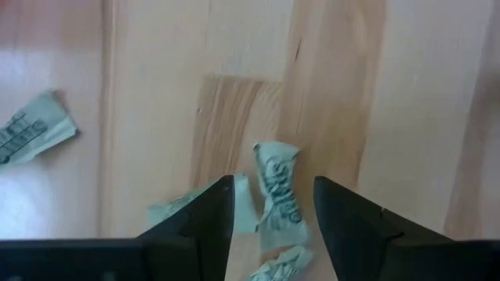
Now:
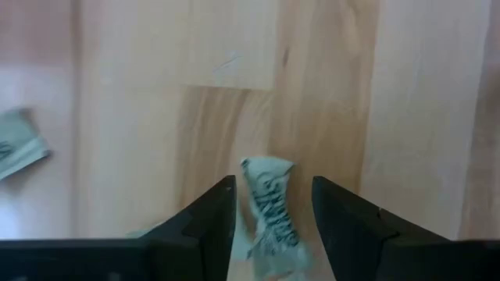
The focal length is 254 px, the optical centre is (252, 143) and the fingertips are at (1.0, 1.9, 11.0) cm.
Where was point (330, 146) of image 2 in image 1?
[334, 135]
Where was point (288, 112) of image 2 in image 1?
[297, 103]
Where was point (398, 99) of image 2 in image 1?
[398, 96]
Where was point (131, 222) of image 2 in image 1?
[150, 197]
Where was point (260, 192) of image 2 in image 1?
[269, 174]
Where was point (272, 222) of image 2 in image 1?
[279, 200]
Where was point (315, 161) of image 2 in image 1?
[320, 148]
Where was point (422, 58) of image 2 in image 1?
[423, 58]
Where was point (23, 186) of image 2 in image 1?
[55, 160]
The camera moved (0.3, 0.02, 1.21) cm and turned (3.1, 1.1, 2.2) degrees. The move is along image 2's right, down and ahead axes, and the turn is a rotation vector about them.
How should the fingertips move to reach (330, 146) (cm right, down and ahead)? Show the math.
In image 1: (334, 135)
Lens distortion: small
Without the rotation = (334, 135) rotated by (-3.1, -1.1, -2.2) degrees = (329, 146)
Disparity in x = 329 - 330 = -1 px, too small to triangulate
Depth ≈ 11.4 cm
Right of the camera = (x - centre x) × depth / focal length = (330 - 252) × 11.4 / 254 = 3.5 cm
Down from the camera = (y - centre y) × depth / focal length = (146 - 143) × 11.4 / 254 = 0.1 cm
Offset = (right, down, depth) - fingertips = (3.5, 0.1, 11.4) - (1.0, 1.9, 11.0) = (2.5, -1.8, 0.4) cm
If I closed now, would that point be between the fingertips? maybe
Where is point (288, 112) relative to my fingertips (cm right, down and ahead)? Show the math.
In image 1: (297, 103)
Lens distortion: small
Without the rotation = (297, 103) rotated by (-3.1, -1.1, -2.2) degrees = (290, 115)
Disparity in y = 115 - 112 = 3 px, too small to triangulate
Depth ≈ 11.5 cm
Right of the camera = (x - centre x) × depth / focal length = (288 - 252) × 11.5 / 254 = 1.6 cm
Down from the camera = (y - centre y) × depth / focal length = (112 - 143) × 11.5 / 254 = -1.4 cm
Offset = (right, down, depth) - fingertips = (1.6, -1.4, 11.5) - (1.0, 1.9, 11.0) = (0.6, -3.3, 0.5) cm
If I closed now, would that point be between the fingertips? no
